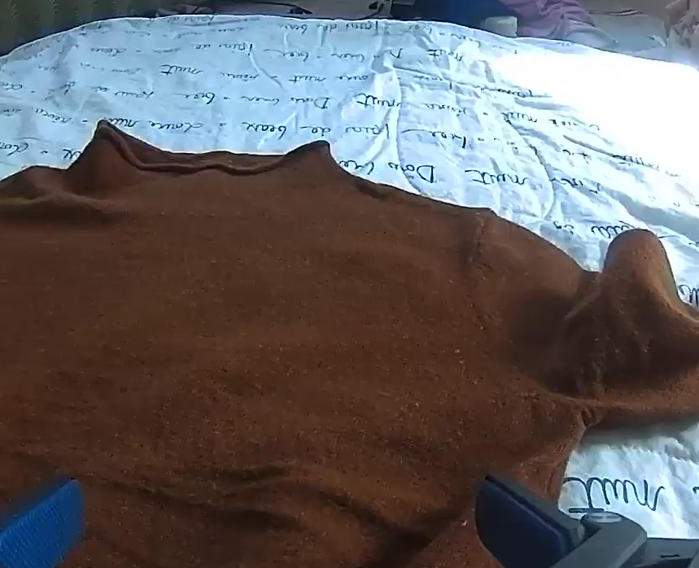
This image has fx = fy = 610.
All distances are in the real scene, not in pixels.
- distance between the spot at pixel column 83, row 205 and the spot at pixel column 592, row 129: 426 mm
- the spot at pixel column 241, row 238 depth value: 327 mm
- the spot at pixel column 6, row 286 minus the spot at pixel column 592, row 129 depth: -228 mm
